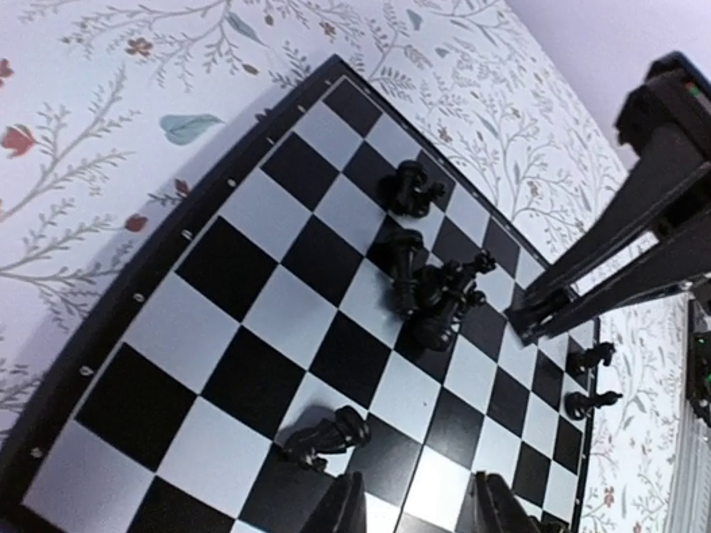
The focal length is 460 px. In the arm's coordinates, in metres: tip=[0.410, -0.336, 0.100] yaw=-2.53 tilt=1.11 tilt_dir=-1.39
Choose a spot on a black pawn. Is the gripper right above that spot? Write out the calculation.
Black pawn: at (331, 437)
Where the gripper would land: (281, 486)
Error right in the image ≈ 0.014 m
Error up in the image ≈ 0.020 m
Image right, in the arm's axes = (cos(yaw), sin(yaw)) = (cos(-2.53), sin(-2.53)) = (-0.819, -0.574)
Image up, in the arm's axes = (-sin(yaw), cos(yaw)) = (0.574, -0.819)
Move = error right * image right + error up * image up = 0.014 * (-0.819, -0.574) + 0.020 * (0.574, -0.819) = (0.000, -0.024) m
New position = tip + move = (0.410, -0.336) + (0.000, -0.024) = (0.410, -0.360) m
Length of the move = sqrt(0.000^2 + (-0.024)^2) = 0.024 m
Lined up (within 0.02 m)? 0.024 >= 0.02, so no
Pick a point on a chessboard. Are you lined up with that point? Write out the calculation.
Chessboard: at (250, 323)
Where the gripper would land: (281, 486)
Error right in the image ≈ -0.019 m
Error up in the image ≈ 0.058 m
Image right, in the arm's axes = (cos(yaw), sin(yaw)) = (cos(-2.53), sin(-2.53)) = (-0.819, -0.574)
Image up, in the arm's axes = (-sin(yaw), cos(yaw)) = (0.574, -0.819)
Move = error right * image right + error up * image up = -0.019 * (-0.819, -0.574) + 0.058 * (0.574, -0.819) = (0.049, -0.037) m
New position = tip + move = (0.410, -0.336) + (0.049, -0.037) = (0.459, -0.373) m
Length of the move = sqrt(0.049^2 + (-0.037)^2) = 0.061 m
Lined up (within 0.02 m)? 0.061 >= 0.02, so no
